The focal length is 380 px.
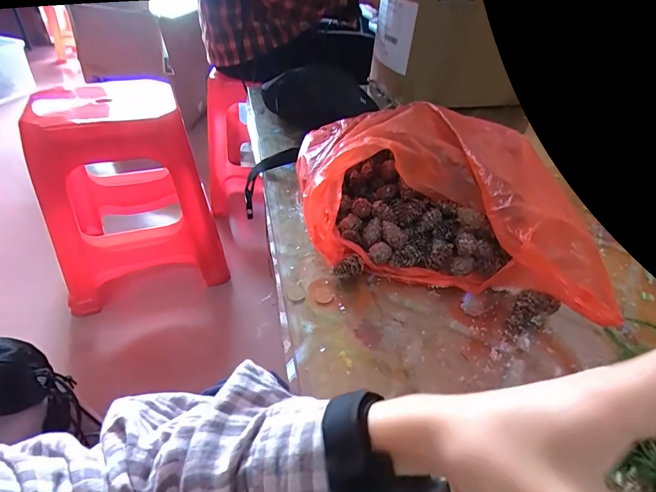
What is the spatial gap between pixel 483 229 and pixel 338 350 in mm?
212

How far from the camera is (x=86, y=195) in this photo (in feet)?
3.652

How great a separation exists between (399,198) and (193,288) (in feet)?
2.568

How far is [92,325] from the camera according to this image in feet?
3.225

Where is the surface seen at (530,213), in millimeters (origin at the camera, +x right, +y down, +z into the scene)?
(198, -32, 371)

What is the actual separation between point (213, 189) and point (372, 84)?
66.6 centimetres

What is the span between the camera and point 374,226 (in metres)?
0.437

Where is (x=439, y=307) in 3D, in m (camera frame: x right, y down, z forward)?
(0.116, 0.063, 0.392)

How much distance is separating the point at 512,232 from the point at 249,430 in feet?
0.990

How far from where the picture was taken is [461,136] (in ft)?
1.520

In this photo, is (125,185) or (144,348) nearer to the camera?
(144,348)

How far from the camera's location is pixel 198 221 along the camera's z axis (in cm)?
102.9

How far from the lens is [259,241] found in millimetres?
1295

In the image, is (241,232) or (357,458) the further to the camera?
(241,232)

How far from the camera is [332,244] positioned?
0.415 metres

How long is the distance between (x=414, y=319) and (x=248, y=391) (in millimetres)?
196

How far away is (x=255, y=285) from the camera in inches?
43.01

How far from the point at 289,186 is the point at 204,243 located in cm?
57.4

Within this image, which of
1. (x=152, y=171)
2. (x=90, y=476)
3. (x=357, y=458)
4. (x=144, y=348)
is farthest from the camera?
(x=152, y=171)

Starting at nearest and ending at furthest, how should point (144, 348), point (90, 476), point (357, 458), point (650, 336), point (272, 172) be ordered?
point (357, 458)
point (90, 476)
point (650, 336)
point (272, 172)
point (144, 348)

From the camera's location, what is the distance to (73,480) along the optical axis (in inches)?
7.93

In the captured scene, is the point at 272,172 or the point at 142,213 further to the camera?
the point at 142,213

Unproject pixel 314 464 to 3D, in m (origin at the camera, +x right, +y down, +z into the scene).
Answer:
(-0.007, 0.107, 0.186)
